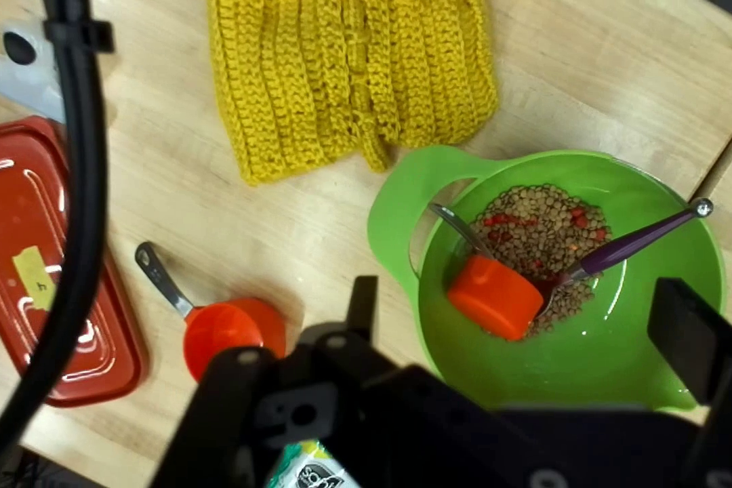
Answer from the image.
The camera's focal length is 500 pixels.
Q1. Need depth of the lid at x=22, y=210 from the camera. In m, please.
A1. approx. 0.400 m

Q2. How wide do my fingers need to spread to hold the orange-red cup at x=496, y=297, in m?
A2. approx. 0.059 m

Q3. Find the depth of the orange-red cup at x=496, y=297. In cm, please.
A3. approx. 32.4 cm

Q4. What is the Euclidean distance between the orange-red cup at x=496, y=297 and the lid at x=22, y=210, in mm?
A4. approx. 383 mm

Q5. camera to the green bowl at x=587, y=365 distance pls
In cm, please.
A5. approx. 37.4 cm

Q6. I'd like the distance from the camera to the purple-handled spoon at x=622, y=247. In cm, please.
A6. approx. 31.1 cm

